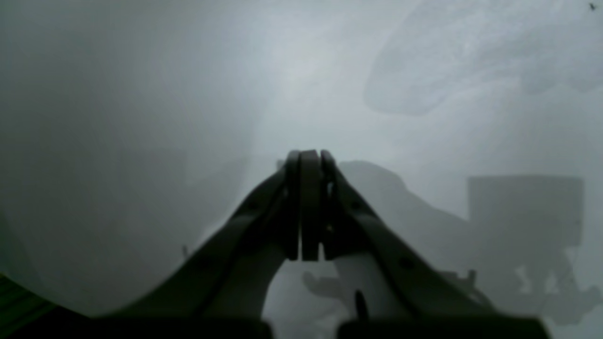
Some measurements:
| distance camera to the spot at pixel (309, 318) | 16.6 centimeters |
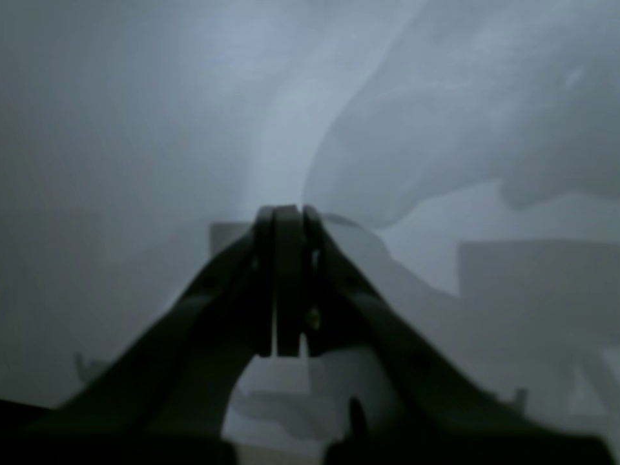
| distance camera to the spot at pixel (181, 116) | 12.3 centimeters |
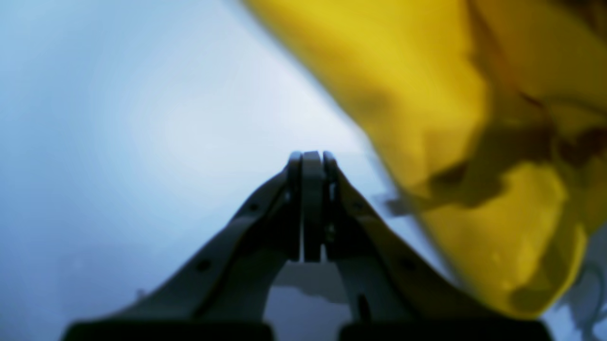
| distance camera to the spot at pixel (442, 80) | 12.3 centimeters |
